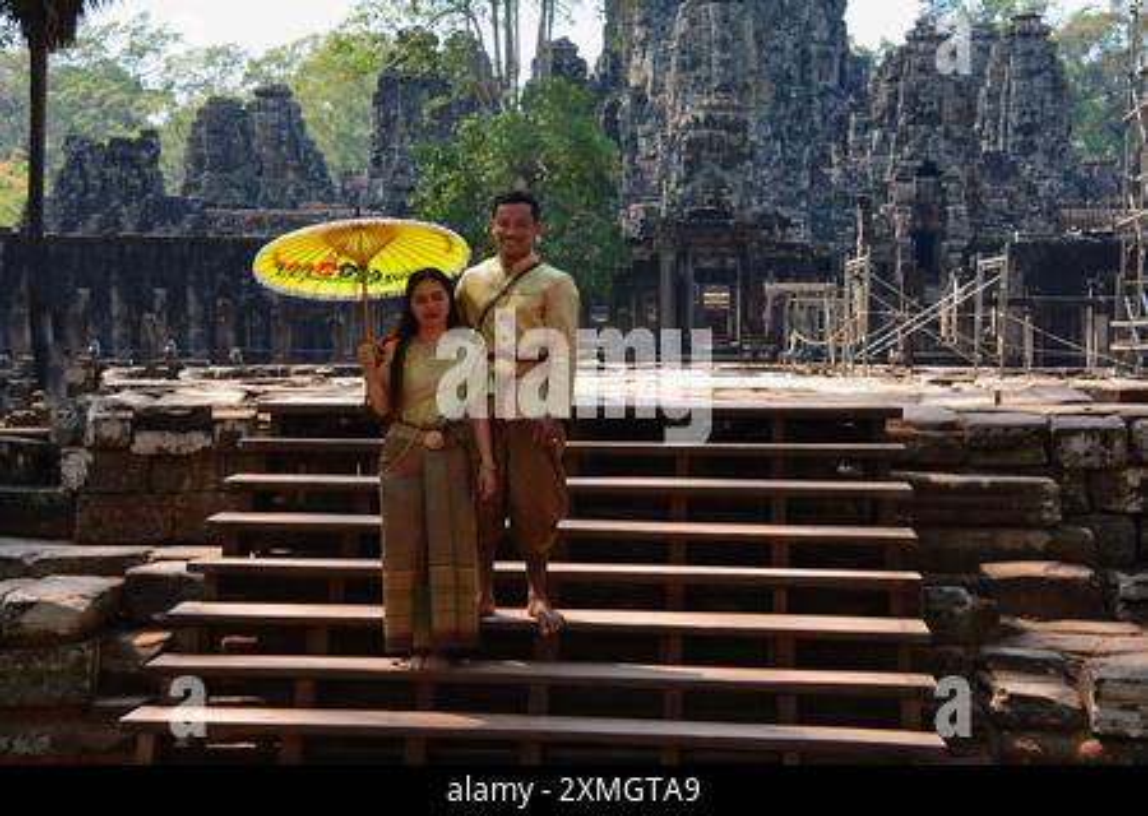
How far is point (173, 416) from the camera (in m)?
6.828
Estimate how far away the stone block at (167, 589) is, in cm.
597.3
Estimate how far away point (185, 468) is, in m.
6.828
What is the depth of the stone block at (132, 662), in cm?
570.7
